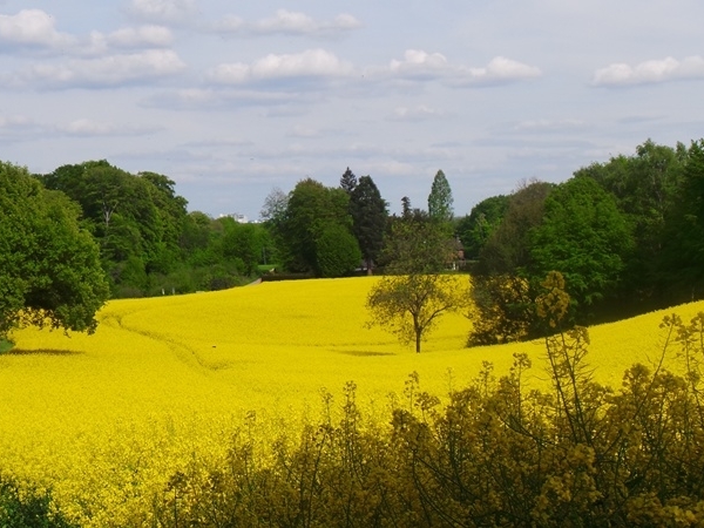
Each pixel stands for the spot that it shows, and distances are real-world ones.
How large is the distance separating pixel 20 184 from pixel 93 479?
3783cm

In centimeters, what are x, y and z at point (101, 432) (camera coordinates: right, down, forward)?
(-518, 349, 2051)

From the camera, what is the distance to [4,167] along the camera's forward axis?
50.4 meters

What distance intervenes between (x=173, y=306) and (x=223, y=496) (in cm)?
6365

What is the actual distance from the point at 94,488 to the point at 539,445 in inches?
436

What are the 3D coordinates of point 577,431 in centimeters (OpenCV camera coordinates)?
(138, 102, 618)

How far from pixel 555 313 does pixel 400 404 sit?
1644 centimetres

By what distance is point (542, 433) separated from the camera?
6.29m

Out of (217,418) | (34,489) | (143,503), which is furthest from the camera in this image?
(217,418)

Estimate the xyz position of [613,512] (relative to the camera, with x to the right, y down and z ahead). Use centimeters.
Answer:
(139, 132, 537)

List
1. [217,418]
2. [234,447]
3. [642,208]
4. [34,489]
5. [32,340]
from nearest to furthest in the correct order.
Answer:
1. [234,447]
2. [34,489]
3. [217,418]
4. [32,340]
5. [642,208]

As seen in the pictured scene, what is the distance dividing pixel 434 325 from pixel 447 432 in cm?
4948

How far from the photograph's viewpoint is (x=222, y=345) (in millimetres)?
50824

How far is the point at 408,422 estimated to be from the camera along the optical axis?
250 inches

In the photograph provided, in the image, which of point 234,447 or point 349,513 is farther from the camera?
point 234,447

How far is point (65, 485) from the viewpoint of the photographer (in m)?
15.8

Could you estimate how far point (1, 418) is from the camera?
2669cm

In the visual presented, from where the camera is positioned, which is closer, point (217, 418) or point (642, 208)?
point (217, 418)

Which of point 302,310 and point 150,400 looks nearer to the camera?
point 150,400

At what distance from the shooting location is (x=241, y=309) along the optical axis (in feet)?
223

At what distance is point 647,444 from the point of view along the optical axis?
6.27 m

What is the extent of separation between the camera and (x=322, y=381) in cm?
3144

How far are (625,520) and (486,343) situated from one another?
53987 millimetres
